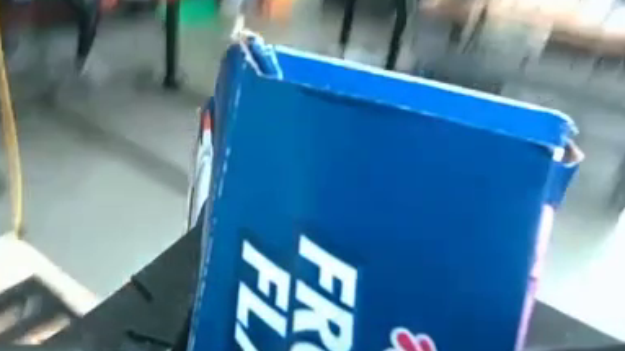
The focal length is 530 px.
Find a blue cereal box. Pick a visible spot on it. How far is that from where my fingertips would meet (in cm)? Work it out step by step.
Where the fingertips would meet: at (302, 234), depth ~ 10.9 cm
Blue cereal box: at (390, 175), depth ~ 5.7 cm
Forward = object depth - fingertip depth = 5.7 - 10.9 = -5.2 cm
Right of the fingertips ~ 0.4 cm
Down from the fingertips ~ -1.5 cm
Straight-line distance = sqrt(forward**2 + right**2 + down**2) = sqrt((-5.2)**2 + 0.4**2 + (-1.5)**2) = 5.4 cm
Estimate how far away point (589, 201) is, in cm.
250.6
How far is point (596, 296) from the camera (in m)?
2.035
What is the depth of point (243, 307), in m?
0.060
